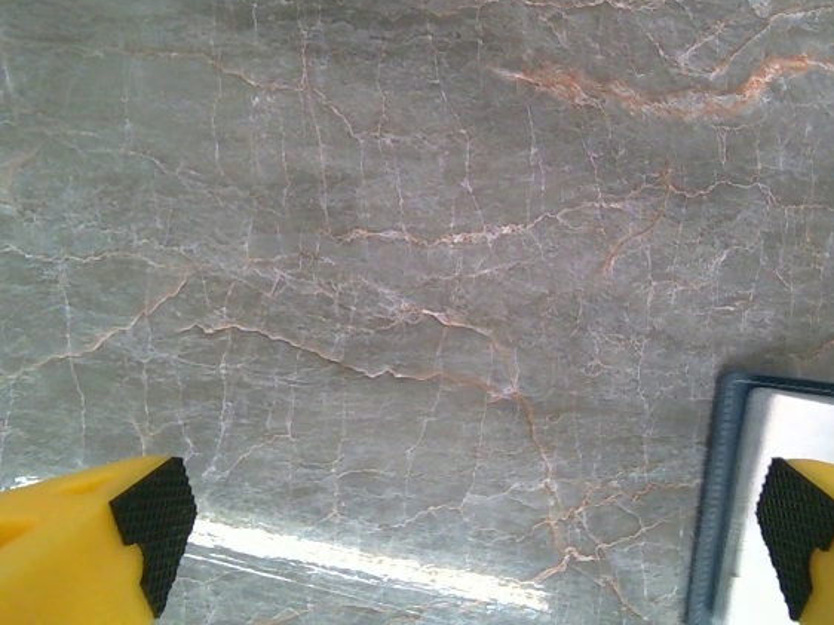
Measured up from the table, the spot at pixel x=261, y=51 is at 0 centimeters.
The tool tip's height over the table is 9 centimeters.
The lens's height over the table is 18 centimeters.
